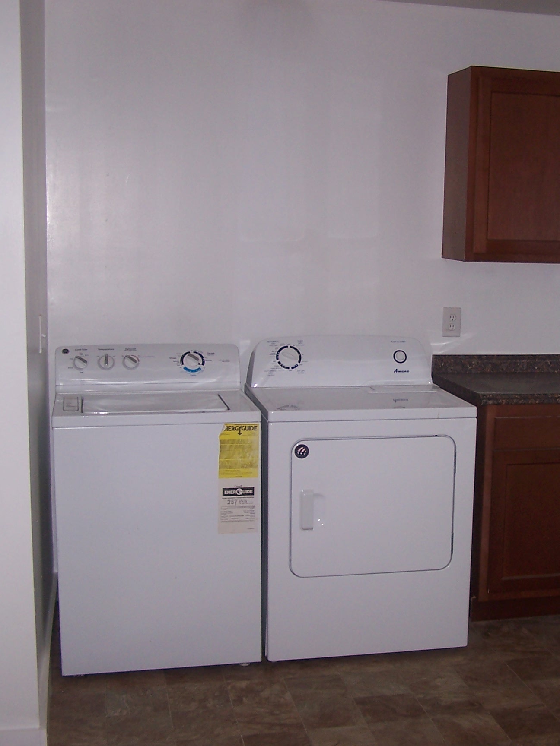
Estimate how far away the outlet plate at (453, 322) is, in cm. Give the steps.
Edges: (452, 307), (451, 336)
Physical span ≈ 12.7 cm
Span in pixels = √((452 - 451)² + (336 - 307)²) = 29 px
Focal length ≈ 1090 px
Distance = focal length × physical span / span in pixels = 1090 × 12.7 / 29 = 477.3 cm
